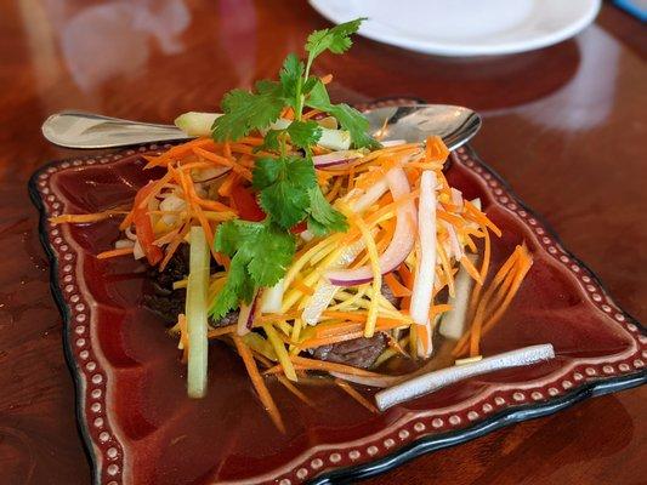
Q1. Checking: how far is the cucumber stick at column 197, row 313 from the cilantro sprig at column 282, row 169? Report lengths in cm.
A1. 6 centimetres

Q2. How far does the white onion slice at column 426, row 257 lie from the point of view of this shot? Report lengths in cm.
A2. 40 centimetres

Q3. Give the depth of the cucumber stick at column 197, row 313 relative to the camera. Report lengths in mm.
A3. 393 millimetres

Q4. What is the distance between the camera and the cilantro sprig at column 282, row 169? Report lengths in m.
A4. 0.38 metres

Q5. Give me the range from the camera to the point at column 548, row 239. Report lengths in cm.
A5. 44 centimetres

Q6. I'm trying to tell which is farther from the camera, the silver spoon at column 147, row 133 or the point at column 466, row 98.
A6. The point at column 466, row 98

